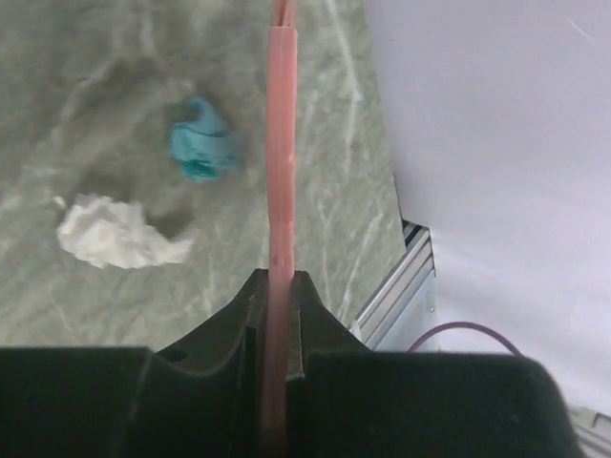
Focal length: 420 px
The scene depth at the spot at pixel (352, 233) is 39.3 centimeters.
Of the spot at pixel (328, 33) and the spot at pixel (98, 97), the one farther from the camera is the spot at pixel (328, 33).
The scene depth at the spot at pixel (223, 117) is 25.0 centimeters.
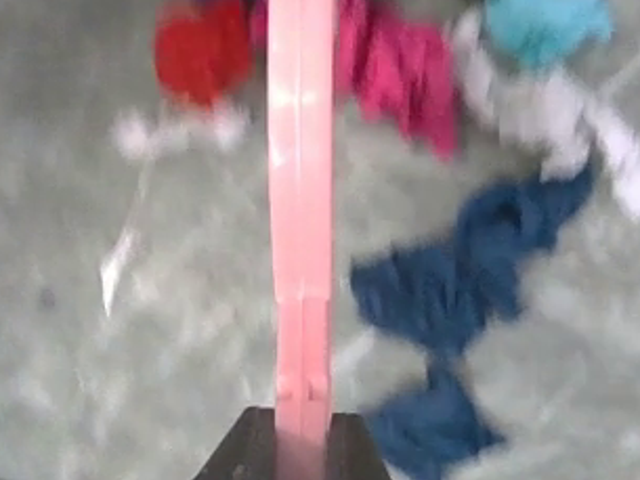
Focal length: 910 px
The scene depth at the spot at pixel (95, 432) is 40.4 centimeters.
Of the spot at pixel (271, 462) and the spot at pixel (418, 334), the one farther from the camera is the spot at pixel (418, 334).
The scene depth at the spot at pixel (233, 82) is 35.7 centimeters.
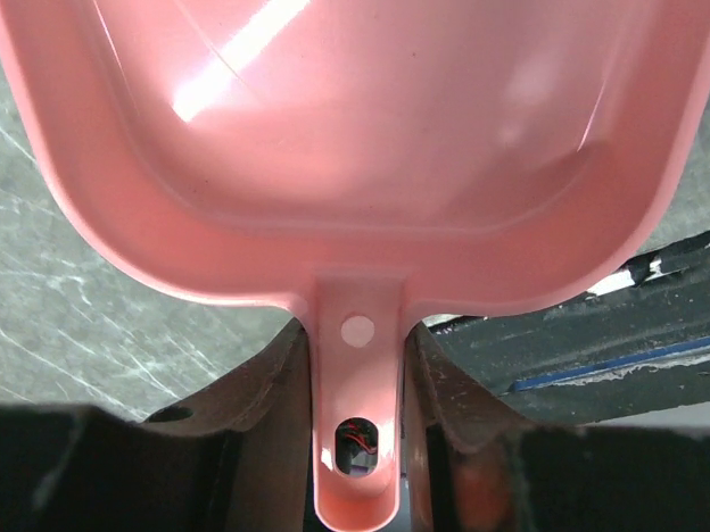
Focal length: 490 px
The scene depth at the spot at pixel (219, 341) is 26.8 centimeters.
Of the spot at pixel (423, 341) and the spot at pixel (241, 126), the one farther from the camera is the spot at pixel (241, 126).
The scene depth at the spot at pixel (413, 248) is 14.1 centimeters.
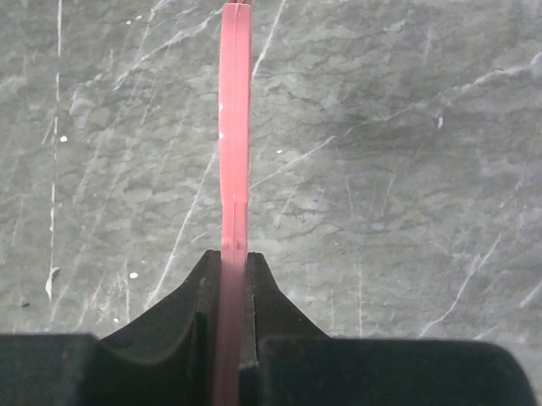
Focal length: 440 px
The scene depth at the spot at pixel (381, 393) is 3.2 centimeters.
The scene depth at the spot at pixel (121, 144) is 39.2 centimeters.
